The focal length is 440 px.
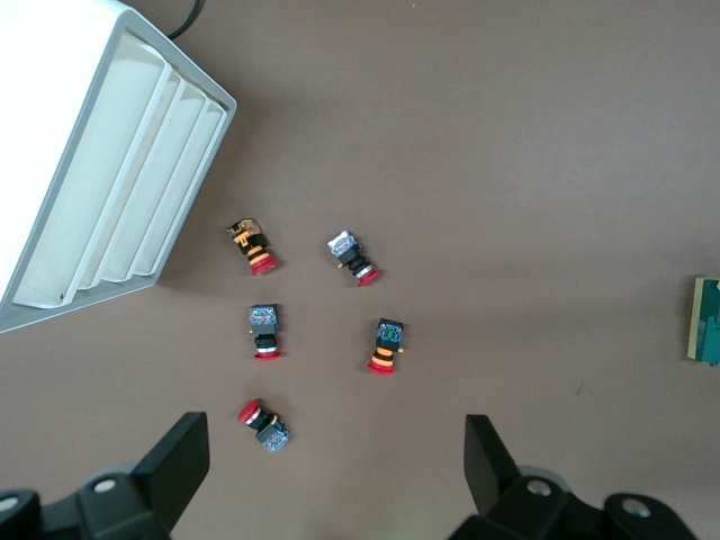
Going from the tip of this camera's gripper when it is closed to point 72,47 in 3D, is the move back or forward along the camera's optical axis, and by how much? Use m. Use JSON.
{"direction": "forward", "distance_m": 0.158}

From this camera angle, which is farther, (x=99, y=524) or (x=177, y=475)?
(x=177, y=475)

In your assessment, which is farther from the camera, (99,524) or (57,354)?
(57,354)

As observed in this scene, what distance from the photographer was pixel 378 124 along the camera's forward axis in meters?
0.61

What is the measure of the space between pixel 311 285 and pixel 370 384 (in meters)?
0.17

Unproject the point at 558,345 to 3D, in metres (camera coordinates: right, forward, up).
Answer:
(0.292, 0.651, -0.107)

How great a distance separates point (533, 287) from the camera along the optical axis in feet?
2.10

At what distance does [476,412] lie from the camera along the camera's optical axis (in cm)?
66.3

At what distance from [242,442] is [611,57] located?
777mm

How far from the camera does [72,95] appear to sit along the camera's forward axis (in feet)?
1.07

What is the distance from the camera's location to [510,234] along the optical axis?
631 mm

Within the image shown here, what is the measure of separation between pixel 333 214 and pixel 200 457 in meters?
0.50

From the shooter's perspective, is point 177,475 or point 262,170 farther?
point 262,170

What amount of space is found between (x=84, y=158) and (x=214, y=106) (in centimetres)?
22.1

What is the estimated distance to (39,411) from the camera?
0.67 meters

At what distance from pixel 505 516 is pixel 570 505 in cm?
2.0

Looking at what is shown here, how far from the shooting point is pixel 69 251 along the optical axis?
0.41 metres

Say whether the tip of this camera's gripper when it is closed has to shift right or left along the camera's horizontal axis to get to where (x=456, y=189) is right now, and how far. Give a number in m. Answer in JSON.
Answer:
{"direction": "right", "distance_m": 0.143}

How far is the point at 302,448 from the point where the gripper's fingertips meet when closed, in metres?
0.55

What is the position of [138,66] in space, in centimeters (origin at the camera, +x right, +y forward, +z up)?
(-19.9, 38.3, 18.4)

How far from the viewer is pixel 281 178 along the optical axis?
623mm

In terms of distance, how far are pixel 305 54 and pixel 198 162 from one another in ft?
0.69

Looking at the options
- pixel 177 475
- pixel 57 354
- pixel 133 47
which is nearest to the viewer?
pixel 177 475

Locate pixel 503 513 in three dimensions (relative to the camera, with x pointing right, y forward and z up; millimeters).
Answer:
(31, 95, -52)

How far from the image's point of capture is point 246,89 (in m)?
0.61

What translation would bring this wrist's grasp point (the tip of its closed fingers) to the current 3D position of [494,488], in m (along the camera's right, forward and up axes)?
(0.045, -0.049, 0.005)

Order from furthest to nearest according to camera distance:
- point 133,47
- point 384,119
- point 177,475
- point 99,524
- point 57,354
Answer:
point 57,354, point 384,119, point 133,47, point 177,475, point 99,524
